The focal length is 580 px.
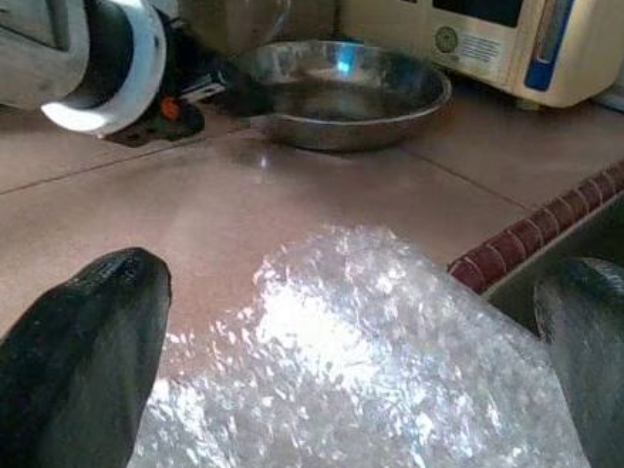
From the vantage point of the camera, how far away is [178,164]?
1.094ft

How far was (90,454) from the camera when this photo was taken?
68 mm

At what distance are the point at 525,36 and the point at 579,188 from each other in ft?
0.417

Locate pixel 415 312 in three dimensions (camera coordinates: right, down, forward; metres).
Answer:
(0.032, 0.024, 0.175)

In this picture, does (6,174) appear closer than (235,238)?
No

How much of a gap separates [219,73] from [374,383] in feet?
0.666

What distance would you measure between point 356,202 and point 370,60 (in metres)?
0.182

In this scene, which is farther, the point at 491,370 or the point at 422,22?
the point at 422,22

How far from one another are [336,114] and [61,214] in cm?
19.6

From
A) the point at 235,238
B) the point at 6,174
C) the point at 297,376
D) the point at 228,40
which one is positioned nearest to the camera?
the point at 297,376

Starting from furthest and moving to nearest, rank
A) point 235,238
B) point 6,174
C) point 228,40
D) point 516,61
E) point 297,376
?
point 228,40 → point 516,61 → point 6,174 → point 235,238 → point 297,376

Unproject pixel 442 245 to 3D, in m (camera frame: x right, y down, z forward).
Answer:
(0.063, 0.005, 0.275)

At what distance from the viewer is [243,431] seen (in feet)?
0.486

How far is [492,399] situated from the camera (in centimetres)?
14.7

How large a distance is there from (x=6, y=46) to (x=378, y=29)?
1.124 feet

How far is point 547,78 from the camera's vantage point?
38.9 centimetres

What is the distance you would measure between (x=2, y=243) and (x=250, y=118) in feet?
0.505

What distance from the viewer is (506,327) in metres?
0.166

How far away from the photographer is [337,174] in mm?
332

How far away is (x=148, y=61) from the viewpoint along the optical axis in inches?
10.37

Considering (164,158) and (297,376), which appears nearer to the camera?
(297,376)

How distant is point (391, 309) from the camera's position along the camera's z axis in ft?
0.582

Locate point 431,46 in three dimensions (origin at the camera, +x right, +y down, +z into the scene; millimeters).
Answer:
(93, -146, 445)
